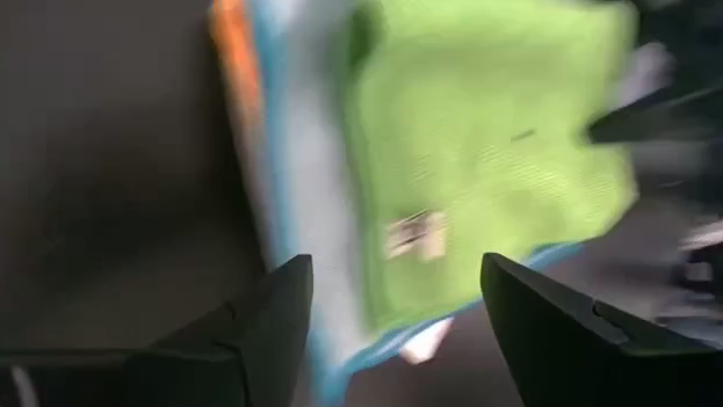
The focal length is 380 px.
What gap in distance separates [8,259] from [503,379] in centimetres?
32.8

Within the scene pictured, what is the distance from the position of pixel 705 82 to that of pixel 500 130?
0.395 ft

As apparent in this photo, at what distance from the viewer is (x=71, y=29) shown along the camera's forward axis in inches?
5.16

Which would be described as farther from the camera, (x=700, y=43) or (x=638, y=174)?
(x=638, y=174)

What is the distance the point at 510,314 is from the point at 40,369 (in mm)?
85

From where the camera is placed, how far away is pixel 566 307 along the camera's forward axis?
0.232ft

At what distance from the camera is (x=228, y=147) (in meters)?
0.165

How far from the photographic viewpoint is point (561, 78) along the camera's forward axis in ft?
0.702

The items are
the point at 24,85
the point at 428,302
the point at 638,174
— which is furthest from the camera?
the point at 638,174

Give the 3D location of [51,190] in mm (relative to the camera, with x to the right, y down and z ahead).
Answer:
(-109, -4, 132)

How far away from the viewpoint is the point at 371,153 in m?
0.159

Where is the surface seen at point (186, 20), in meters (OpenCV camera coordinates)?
(-0.070, -0.073, 0.151)

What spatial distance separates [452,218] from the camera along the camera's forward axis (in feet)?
0.593

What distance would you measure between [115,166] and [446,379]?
0.245 m

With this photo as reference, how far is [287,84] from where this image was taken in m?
0.143

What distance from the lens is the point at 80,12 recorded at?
13.2 cm

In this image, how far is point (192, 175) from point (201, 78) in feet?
0.133

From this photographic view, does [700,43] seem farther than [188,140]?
Yes

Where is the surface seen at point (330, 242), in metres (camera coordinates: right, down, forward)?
(-0.013, 0.016, 0.155)

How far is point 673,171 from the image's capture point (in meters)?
0.479

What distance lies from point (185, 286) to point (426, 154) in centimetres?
12.1

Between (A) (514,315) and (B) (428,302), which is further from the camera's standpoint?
(B) (428,302)

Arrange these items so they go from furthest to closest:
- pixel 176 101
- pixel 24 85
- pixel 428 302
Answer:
pixel 428 302 > pixel 176 101 > pixel 24 85
